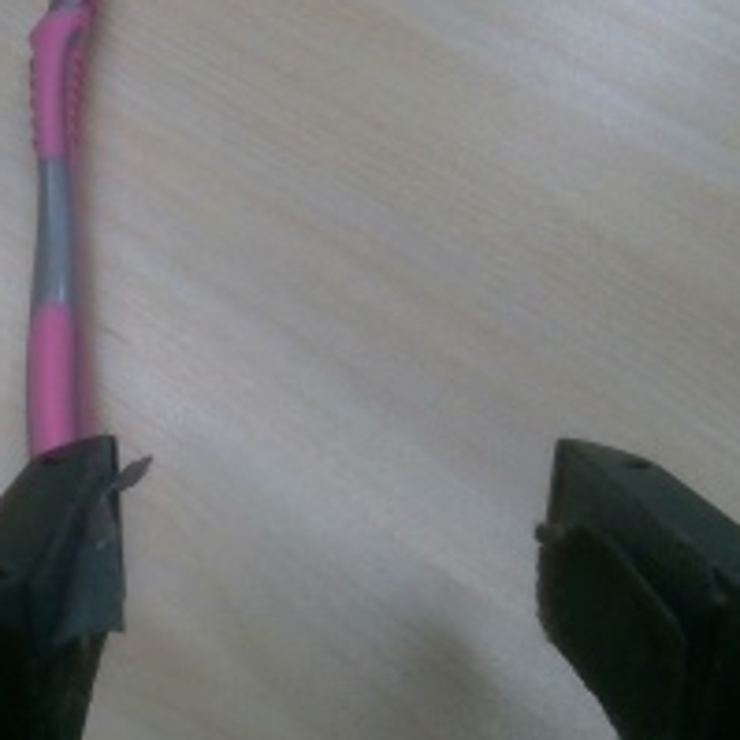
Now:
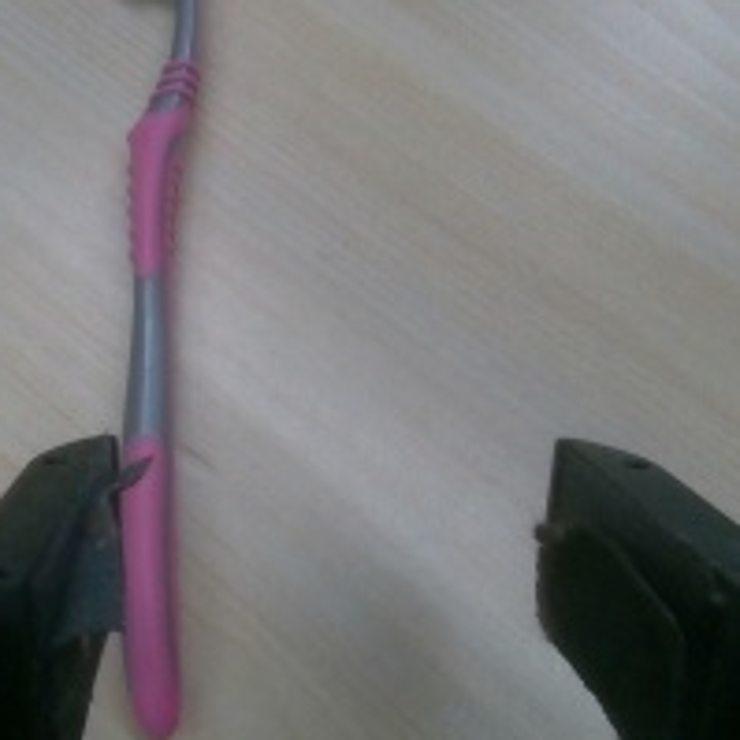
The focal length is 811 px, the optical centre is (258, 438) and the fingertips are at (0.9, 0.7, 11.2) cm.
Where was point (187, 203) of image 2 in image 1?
[91, 100]
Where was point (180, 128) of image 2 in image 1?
[81, 25]
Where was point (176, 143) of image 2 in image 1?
[77, 39]
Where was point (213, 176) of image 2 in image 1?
[117, 76]
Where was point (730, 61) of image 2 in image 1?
out of view
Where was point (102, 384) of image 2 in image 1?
[13, 274]
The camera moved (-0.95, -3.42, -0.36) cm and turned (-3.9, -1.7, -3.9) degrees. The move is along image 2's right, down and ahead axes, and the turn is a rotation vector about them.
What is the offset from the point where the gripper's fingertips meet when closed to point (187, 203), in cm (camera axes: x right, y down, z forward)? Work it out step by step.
Same point in image 1: (91, 100)
Lens distortion: small
Without the rotation = (91, 100) rotated by (3.9, 1.7, 3.9) degrees = (137, 25)
Parallax in y = 25 - 203 = -178 px
Pixels from centre = 25 - 438 = -413 px
Depth = (focal length * move down - pixels from centre * move ahead) / parallax = (811 * (-3.42) - (-413) * (-0.36)) / (-178) = (-2773.62 - 148.68) / (-178) = -2922.3 / (-178) = 16.4 cm
Right of the camera = (x - centre x) * depth / focal length = (187 - 258) * 16.4 / 811 = -1.4 cm
Down from the camera = (y - centre y) * depth / focal length = (203 - 438) * 16.4 / 811 = -4.8 cm
Offset = (right, down, depth) - fingertips = (-1.4, -4.8, 16.4) - (0.9, 0.7, 11.2) = (-2.3, -5.5, 5.2) cm
Is that point where the fingertips would close? no
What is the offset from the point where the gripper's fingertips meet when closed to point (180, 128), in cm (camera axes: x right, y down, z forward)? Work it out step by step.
Same point in image 1: (81, 25)
Lens distortion: small
Without the rotation = (81, 25) rotated by (3.9, 1.7, 3.9) degrees = (131, -55)
Parallax in y = -55 - 128 = -183 px
Pixels from centre = -55 - 438 = -493 px
Depth = (focal length * move down - pixels from centre * move ahead) / parallax = (811 * (-3.42) - (-493) * (-0.36)) / (-183) = (-2773.62 - 177.48) / (-183) = -2951.1 / (-183) = 16.1 cm
Right of the camera = (x - centre x) * depth / focal length = (180 - 258) * 16.1 / 811 = -1.5 cm
Down from the camera = (y - centre y) * depth / focal length = (128 - 438) * 16.1 / 811 = -6.2 cm
Offset = (right, down, depth) - fingertips = (-1.5, -6.2, 16.1) - (0.9, 0.7, 11.2) = (-2.4, -6.9, 4.9) cm
Is that point where the fingertips would close? no
